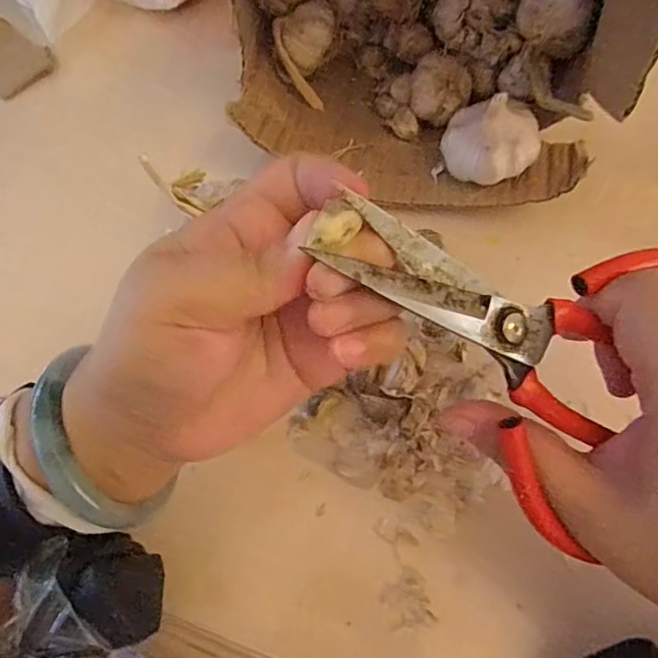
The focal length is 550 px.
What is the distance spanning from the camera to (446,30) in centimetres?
38.1

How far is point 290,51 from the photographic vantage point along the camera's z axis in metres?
0.378

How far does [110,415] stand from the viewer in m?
0.186

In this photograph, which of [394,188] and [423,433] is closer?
[423,433]

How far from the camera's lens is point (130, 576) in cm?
21.4

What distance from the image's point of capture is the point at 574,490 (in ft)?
0.619

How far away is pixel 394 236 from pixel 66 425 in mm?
133

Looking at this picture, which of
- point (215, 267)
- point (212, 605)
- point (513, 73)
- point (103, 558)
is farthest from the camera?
point (513, 73)

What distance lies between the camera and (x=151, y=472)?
215 millimetres

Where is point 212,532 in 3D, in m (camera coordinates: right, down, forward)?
(-0.062, 0.109, 0.291)

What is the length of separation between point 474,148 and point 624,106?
0.259 feet

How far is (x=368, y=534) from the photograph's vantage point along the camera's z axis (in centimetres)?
28.4

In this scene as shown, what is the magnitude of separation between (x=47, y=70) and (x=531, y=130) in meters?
0.378

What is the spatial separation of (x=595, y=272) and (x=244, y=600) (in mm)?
226

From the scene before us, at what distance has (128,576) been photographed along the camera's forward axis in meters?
0.214

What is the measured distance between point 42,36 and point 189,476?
15.32 inches

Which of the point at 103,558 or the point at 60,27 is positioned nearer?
the point at 103,558

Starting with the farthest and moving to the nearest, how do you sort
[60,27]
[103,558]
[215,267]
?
[60,27]
[103,558]
[215,267]

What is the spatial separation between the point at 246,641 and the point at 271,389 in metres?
0.153

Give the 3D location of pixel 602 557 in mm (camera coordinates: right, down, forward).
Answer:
(93, 78, 189)

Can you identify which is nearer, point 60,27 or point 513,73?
point 513,73

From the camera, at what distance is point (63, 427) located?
7.67 inches

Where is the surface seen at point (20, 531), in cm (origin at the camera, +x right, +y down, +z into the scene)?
(-11.6, 7.6, 20.3)
